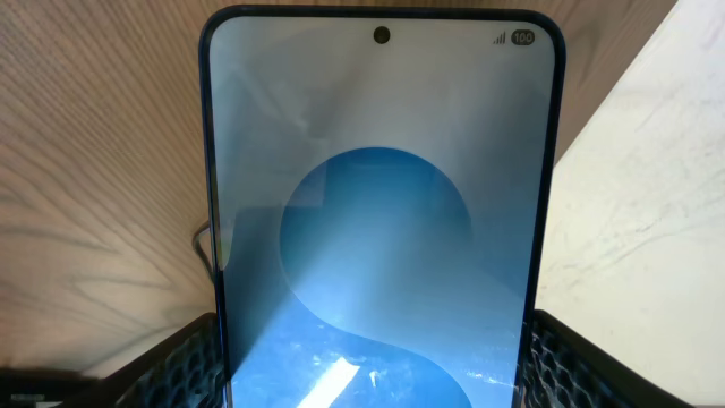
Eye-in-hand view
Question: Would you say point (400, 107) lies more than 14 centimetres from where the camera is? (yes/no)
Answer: no

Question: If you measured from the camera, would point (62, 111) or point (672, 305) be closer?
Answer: point (62, 111)

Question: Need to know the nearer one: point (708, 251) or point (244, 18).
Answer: point (244, 18)

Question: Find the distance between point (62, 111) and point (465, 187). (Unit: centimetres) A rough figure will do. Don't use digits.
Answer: twenty-one centimetres

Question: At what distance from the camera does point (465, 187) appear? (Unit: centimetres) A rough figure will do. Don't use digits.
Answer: eight centimetres

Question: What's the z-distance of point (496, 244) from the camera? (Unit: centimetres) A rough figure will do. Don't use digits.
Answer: eight centimetres

